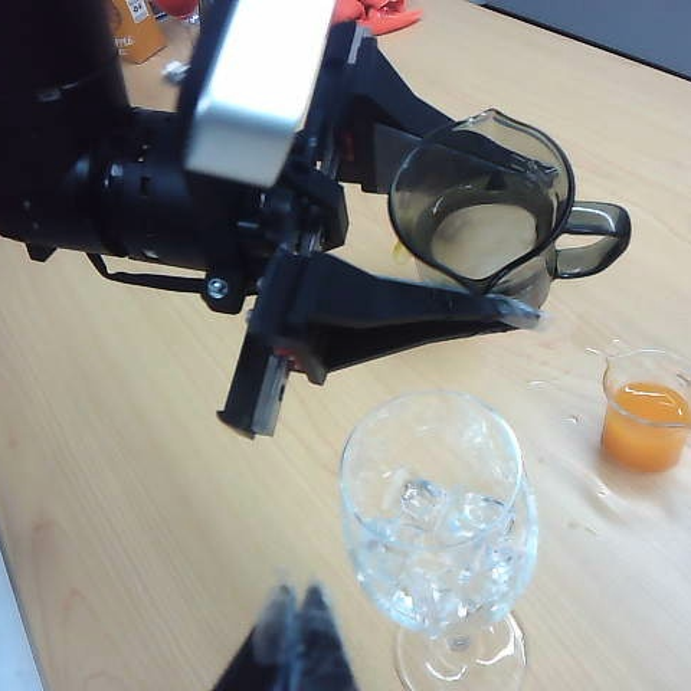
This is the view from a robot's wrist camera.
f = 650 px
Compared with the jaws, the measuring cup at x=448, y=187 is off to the right.
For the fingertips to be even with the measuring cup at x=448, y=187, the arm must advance 161 mm.
